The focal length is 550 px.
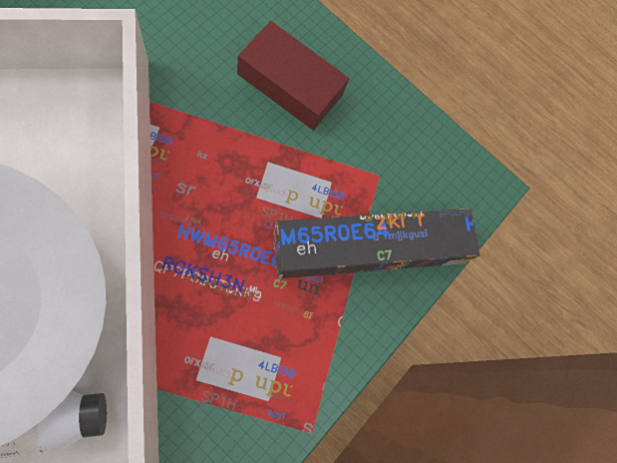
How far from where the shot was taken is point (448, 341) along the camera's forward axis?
1.460 metres

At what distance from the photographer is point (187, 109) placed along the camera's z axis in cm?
51.0

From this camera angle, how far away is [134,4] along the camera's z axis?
0.529 m

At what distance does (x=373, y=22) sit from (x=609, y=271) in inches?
39.62

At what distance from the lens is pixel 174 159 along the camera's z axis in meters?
0.496

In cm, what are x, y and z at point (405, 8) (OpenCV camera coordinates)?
(29.9, -68.9, 170.4)

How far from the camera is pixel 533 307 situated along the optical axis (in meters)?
1.516

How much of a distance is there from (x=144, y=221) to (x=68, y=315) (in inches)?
3.41

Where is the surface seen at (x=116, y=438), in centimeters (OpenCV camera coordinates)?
(-14.8, 15.9, 43.1)

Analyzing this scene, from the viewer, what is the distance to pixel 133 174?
411mm

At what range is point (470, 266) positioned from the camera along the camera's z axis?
152.1cm

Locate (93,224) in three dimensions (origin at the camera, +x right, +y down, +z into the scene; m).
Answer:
(-0.181, -0.006, 0.470)

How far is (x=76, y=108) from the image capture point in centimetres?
49.3

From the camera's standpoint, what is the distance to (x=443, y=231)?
0.475 metres
